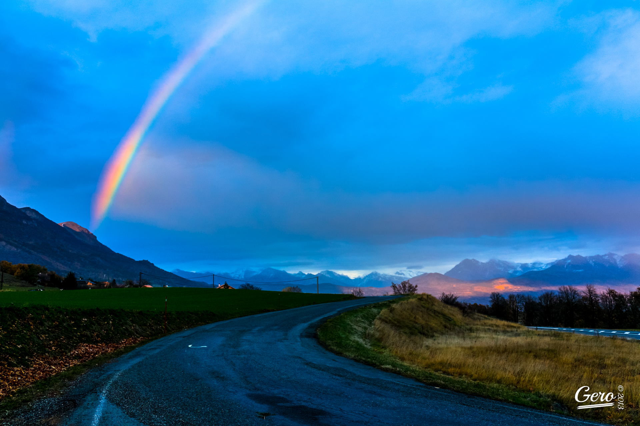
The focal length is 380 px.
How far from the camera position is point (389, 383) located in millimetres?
11516

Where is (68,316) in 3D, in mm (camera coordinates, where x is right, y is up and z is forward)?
(-13217, -5432, 19719)

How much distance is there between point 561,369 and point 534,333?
34.9m

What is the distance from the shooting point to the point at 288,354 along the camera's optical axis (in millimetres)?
16266

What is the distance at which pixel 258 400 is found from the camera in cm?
942

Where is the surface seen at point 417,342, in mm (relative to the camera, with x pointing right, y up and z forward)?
(7531, -9968, 28922)

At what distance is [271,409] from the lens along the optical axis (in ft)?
28.6

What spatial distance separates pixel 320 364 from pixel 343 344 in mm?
5869

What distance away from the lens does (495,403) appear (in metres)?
9.79

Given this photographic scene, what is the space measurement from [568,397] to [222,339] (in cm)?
1615

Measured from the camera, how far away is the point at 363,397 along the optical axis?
9844 millimetres

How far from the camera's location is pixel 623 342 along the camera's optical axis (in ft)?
113

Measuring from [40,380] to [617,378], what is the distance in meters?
21.8

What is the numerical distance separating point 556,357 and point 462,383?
17.7 m

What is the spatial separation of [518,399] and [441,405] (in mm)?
2654

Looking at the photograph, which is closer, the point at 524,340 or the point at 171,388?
the point at 171,388

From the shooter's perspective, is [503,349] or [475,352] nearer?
[475,352]

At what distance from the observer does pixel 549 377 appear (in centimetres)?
1331

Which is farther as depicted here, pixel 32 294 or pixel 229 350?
pixel 32 294

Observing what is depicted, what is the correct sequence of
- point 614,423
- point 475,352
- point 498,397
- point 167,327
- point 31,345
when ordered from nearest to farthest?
point 614,423 < point 498,397 < point 31,345 < point 475,352 < point 167,327

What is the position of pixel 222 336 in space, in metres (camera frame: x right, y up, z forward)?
(-5.70, -7.23, 21.89)

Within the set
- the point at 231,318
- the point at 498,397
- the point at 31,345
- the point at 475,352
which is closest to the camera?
the point at 498,397

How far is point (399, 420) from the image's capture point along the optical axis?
26.4ft
